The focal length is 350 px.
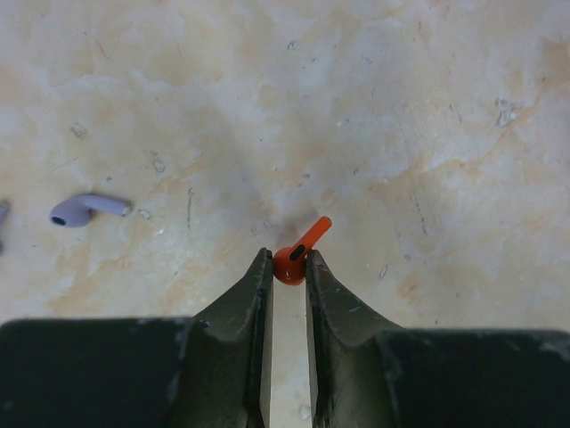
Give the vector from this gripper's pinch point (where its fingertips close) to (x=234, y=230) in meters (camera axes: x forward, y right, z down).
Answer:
(0.013, -0.027, -0.012)

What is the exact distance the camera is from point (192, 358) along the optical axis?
0.126 feet

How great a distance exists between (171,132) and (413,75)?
0.108 meters

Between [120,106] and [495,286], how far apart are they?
0.625 feet

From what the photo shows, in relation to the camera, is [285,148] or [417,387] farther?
[285,148]

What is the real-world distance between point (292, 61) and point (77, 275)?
0.145 m

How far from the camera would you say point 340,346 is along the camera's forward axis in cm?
4.4

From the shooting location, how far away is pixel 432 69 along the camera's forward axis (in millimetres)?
145

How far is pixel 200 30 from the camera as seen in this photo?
0.146 metres

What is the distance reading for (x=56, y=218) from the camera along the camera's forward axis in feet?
0.490

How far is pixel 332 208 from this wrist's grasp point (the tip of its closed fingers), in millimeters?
30

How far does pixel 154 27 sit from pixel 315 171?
93 millimetres

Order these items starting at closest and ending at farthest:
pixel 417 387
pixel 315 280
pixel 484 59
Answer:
1. pixel 417 387
2. pixel 315 280
3. pixel 484 59

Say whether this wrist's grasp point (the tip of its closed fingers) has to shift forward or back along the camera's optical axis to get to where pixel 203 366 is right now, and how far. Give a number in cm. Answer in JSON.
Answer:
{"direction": "back", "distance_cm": 10.6}

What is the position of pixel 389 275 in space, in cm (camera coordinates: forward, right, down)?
(16.3, 4.7, 2.8)

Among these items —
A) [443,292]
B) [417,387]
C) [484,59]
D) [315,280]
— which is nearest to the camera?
[417,387]

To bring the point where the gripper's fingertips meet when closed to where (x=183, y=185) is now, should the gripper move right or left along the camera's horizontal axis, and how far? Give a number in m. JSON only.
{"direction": "left", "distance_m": 0.050}

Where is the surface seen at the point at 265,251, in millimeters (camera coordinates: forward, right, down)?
(144, -10, 15)

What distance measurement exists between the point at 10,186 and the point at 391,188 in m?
0.179

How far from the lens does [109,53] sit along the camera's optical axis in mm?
150

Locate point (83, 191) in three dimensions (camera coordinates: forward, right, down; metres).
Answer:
(0.163, -0.097, -0.011)

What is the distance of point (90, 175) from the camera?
161 millimetres

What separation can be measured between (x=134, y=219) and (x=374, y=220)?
112mm

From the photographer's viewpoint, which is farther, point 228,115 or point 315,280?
point 228,115

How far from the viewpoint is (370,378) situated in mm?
39

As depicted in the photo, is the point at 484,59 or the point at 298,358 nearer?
the point at 484,59

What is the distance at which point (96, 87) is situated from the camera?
15.3 cm
